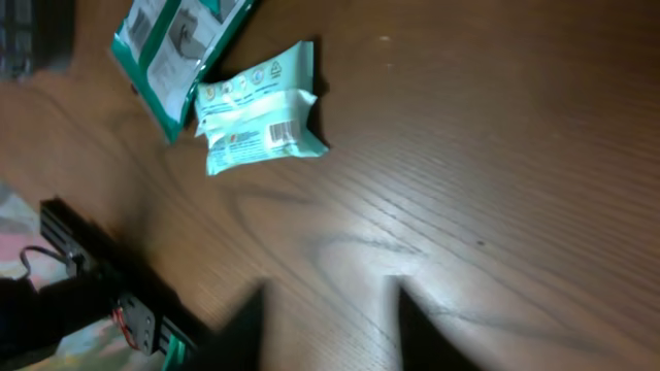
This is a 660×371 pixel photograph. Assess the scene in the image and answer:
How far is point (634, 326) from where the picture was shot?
0.178 m

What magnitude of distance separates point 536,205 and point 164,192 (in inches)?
13.79

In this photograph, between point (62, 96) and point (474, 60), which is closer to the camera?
point (474, 60)

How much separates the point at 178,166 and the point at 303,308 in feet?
0.637

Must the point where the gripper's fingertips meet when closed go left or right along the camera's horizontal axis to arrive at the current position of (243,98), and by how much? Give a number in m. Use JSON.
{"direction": "left", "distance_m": 0.064}

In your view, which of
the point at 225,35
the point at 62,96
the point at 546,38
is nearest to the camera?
the point at 546,38

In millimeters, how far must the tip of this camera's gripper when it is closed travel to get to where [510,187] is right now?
153

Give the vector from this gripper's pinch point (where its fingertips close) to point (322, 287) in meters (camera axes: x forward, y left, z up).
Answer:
(0.185, 0.004, -0.051)

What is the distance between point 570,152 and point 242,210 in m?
0.253

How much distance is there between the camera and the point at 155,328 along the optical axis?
37.4 cm

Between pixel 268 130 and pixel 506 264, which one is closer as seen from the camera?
pixel 506 264

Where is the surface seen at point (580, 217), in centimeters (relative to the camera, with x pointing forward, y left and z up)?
(18.2, -13.9, -1.9)

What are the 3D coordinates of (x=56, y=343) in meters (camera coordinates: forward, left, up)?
(0.343, 0.280, -0.165)

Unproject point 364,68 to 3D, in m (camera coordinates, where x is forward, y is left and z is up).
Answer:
(0.230, -0.026, 0.080)

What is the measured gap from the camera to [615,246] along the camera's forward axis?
0.578ft

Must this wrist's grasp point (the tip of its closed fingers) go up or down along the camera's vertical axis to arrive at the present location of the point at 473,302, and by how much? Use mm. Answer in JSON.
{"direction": "down", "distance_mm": 43}

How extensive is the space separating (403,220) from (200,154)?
209 millimetres

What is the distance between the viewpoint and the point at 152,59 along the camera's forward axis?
0.315 m

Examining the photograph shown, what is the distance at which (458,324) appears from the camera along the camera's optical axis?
0.741 ft

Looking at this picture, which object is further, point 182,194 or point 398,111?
point 182,194

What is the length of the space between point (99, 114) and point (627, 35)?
1.628 ft

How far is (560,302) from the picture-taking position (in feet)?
0.633

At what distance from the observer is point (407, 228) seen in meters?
0.233

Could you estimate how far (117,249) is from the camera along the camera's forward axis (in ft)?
1.464

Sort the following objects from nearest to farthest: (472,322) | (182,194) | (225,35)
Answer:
1. (472,322)
2. (225,35)
3. (182,194)

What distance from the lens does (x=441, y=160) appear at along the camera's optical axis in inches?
8.43

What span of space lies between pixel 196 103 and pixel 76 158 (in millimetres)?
287
